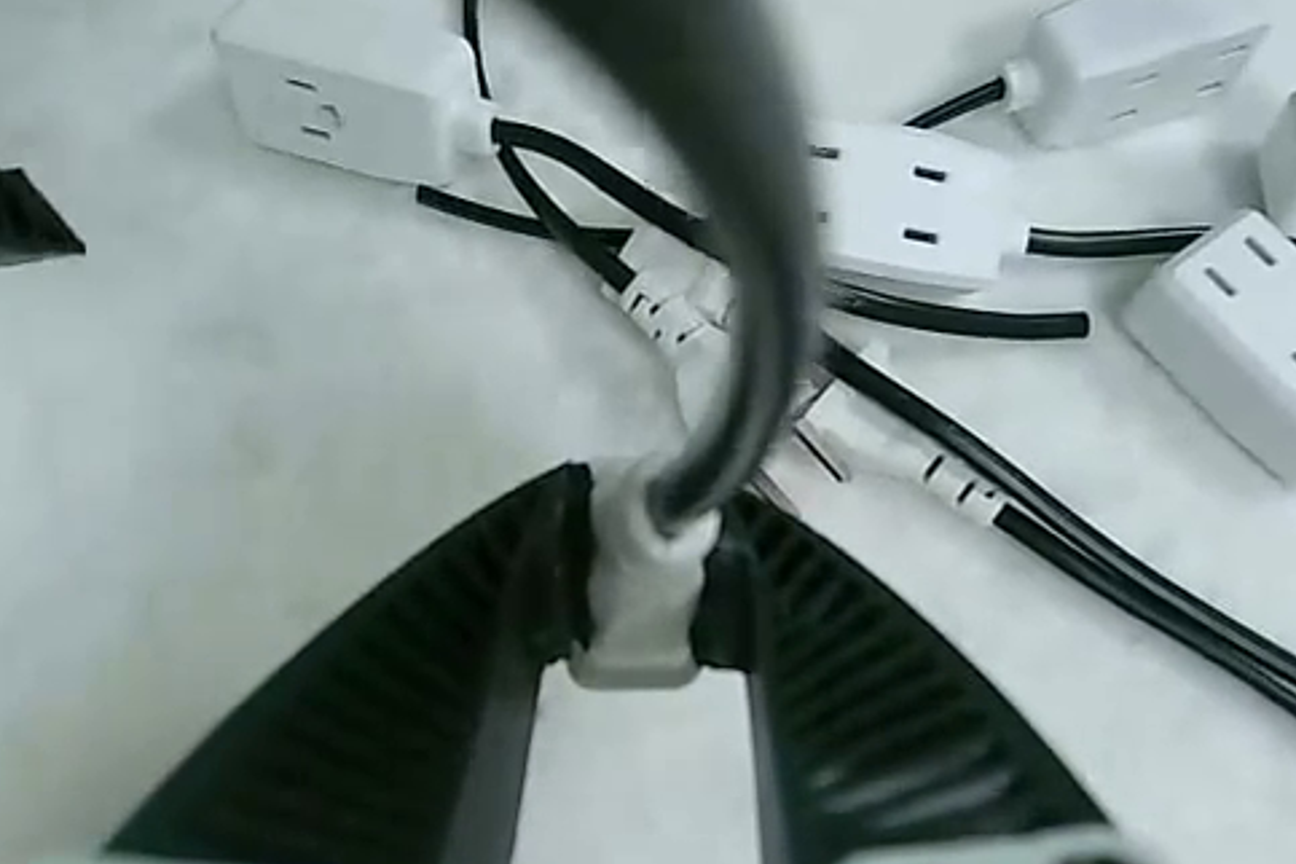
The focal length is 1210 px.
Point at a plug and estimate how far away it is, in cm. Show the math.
Pixel: (355, 87)
Opposite edges: (214, 48), (487, 121)
Apparent size = √((487 - 214)² + (121 - 48)²) = 283 px
True size ≈ 5.2 cm
Distance from the camera = focal length × true size / apparent size = 1210 × 5.2 / 283 = 22.2 cm
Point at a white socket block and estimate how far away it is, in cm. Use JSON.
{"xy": [1251, 328], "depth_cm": 21.9}
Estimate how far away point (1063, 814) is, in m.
0.084
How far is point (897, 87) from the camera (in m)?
0.267
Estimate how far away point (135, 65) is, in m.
0.258
